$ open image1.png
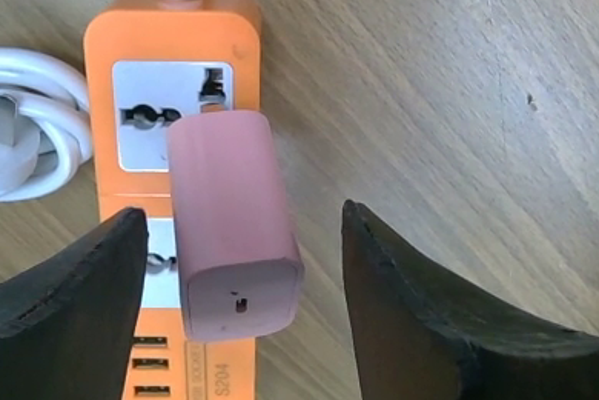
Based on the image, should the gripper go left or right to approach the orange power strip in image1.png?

Left

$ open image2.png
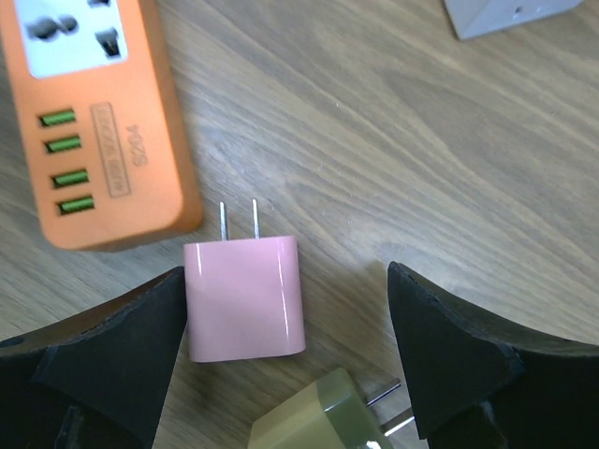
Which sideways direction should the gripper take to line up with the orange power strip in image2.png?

Left

